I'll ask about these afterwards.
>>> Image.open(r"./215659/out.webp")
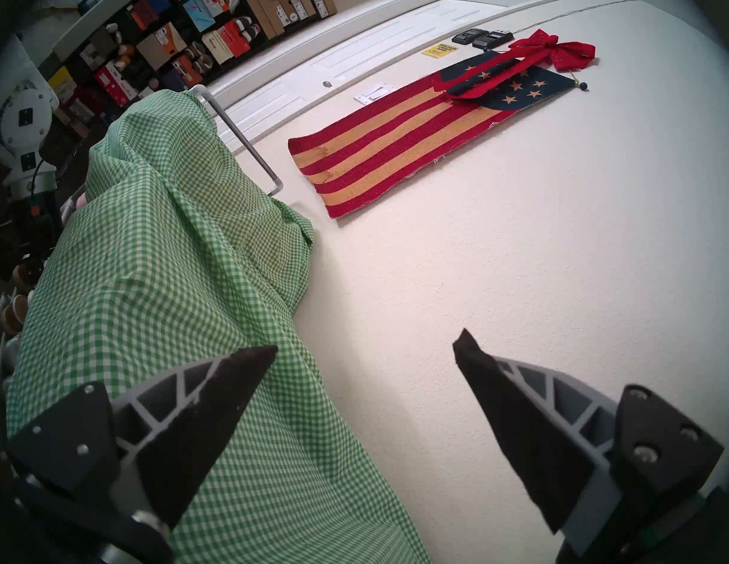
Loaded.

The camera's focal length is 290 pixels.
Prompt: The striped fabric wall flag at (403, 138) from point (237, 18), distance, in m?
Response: 1.625

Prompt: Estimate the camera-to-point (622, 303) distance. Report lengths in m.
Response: 0.355

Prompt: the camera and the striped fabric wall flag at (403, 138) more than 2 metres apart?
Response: No.

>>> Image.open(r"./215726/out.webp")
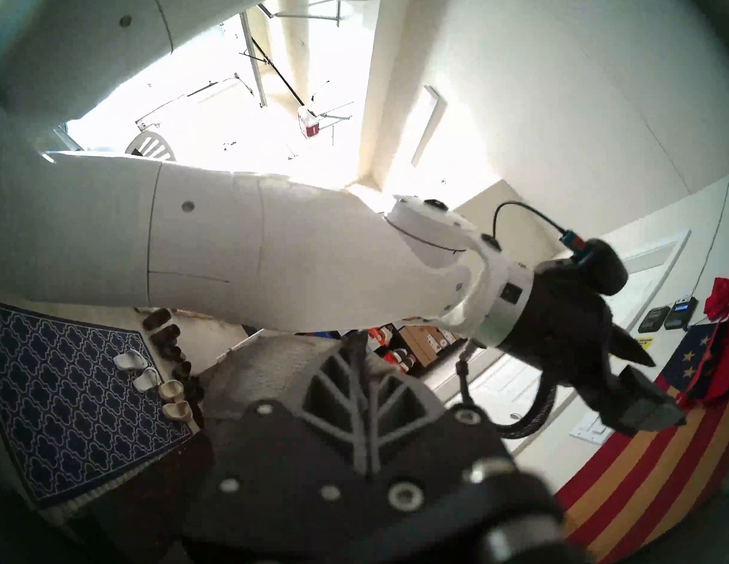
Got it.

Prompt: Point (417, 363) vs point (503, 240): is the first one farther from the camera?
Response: No.

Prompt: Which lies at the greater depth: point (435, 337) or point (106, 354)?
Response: point (435, 337)

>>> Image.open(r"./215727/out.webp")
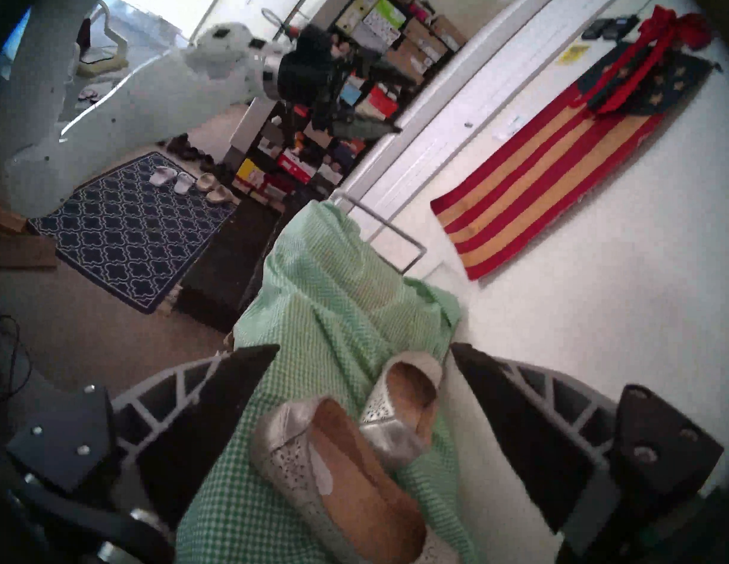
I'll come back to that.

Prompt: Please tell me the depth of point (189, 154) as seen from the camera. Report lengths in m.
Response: 2.046

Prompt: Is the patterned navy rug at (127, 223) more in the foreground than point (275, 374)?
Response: No.

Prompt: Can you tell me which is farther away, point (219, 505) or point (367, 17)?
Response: point (367, 17)

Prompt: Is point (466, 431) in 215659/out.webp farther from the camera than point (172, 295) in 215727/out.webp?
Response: No.

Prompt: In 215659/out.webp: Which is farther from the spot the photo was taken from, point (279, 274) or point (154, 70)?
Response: point (154, 70)

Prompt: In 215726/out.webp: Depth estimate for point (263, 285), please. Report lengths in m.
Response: 0.151

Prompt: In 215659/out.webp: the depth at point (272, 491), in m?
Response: 0.194

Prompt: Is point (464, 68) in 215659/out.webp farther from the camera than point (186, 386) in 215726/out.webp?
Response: No.

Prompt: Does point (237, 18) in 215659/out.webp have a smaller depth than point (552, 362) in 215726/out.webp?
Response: No.

